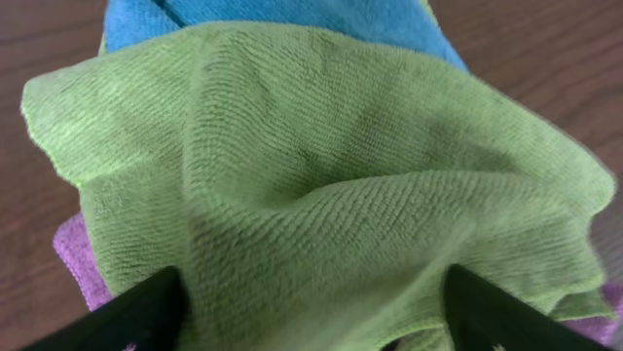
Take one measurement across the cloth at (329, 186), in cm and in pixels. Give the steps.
Physical size ≈ 24.1 cm
Endpoints: (76, 185), (614, 188)
Size in pixels = √((614 - 76)² + (188 - 185)²) = 538 px
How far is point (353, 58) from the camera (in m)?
0.102
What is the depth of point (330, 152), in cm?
10.4
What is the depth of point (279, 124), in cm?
9.8
